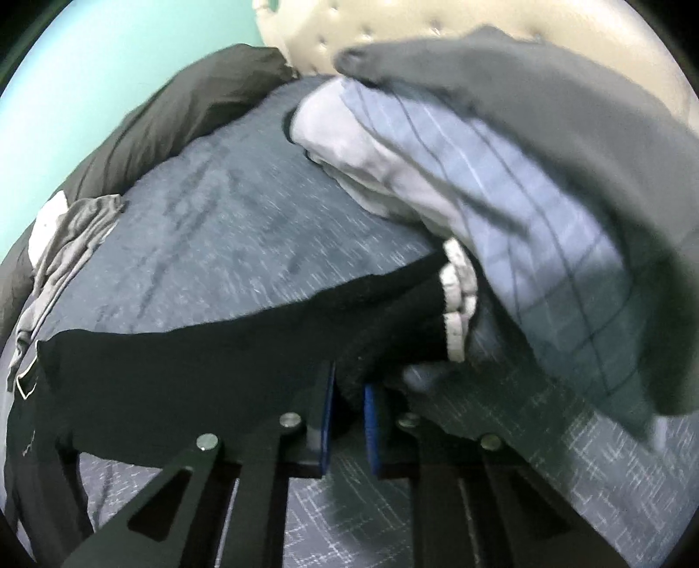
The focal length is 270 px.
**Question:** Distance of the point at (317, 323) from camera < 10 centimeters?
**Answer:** No

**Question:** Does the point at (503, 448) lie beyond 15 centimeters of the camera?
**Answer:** No

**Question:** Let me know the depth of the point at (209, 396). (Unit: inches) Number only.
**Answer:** 5.9

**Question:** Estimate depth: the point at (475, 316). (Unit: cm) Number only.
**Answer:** 14.0

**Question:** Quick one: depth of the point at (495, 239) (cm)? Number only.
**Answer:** 6.5

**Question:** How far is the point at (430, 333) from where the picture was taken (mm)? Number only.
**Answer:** 121

